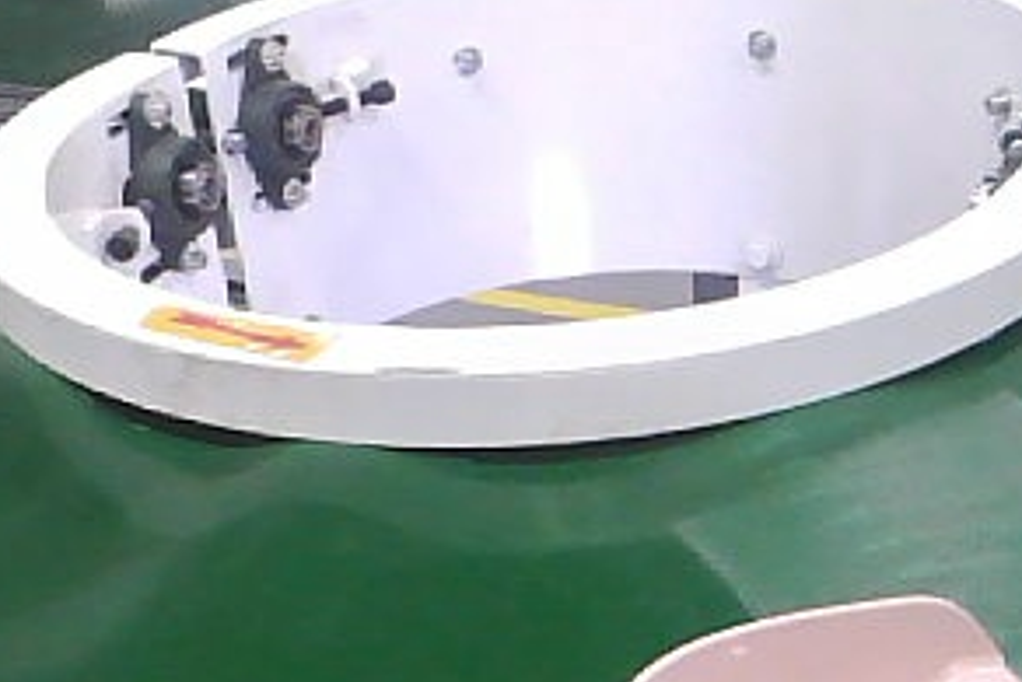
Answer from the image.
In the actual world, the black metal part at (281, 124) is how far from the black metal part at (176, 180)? 11.1 cm.
